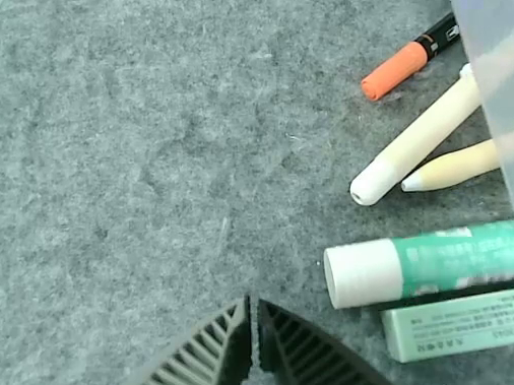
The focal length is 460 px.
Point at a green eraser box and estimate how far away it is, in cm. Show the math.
Position in the image: (465, 324)
Edges: (461, 298), (470, 351)
Span in pixels = √((470 − 461)² + (351 − 298)²) = 54 px
Real span ≈ 1.5 cm
Distance from the camera = focal length × real span / span in pixels = 460 × 1.5 / 54 = 12.8 cm
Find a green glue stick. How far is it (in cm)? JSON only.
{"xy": [421, 267], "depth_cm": 13.8}
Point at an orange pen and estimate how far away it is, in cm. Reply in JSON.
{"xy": [402, 67], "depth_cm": 16.8}
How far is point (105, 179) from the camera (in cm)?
16.8
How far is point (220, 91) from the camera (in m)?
0.177
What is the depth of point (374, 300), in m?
0.139
